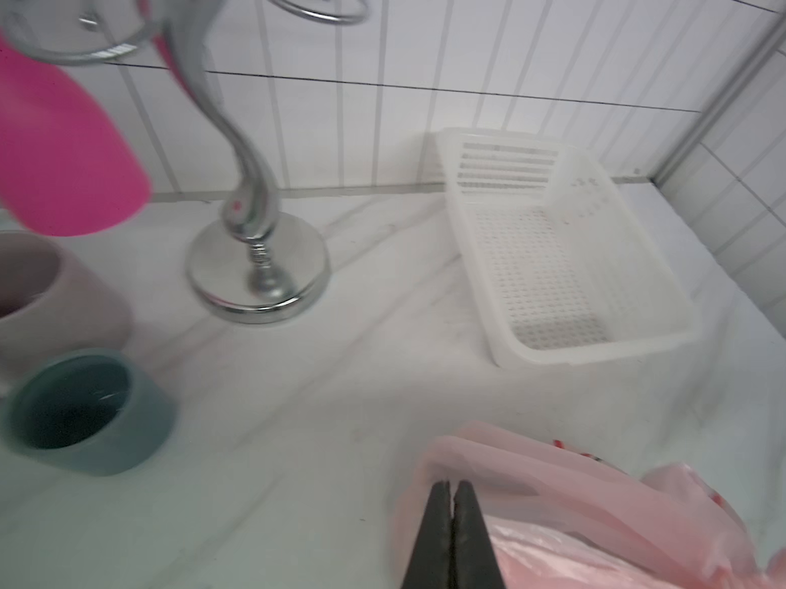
whats the distance gripper tips -> the grey-blue cup
In inches, please.
Answer:
13.2 inches
How much more must the gripper move forward for its fingers to be level with the chrome stand seen at column 257, row 266? In inches, please.
Answer:
11.4 inches
What's the sideways correction so the jaws line up with the chrome stand seen at column 257, row 266? In inches, please.
Answer:
Left: 8.1 inches
What distance separates the pale pink mug seen at column 51, row 293 from the camera? In inches, please.
Answer:
10.3 inches
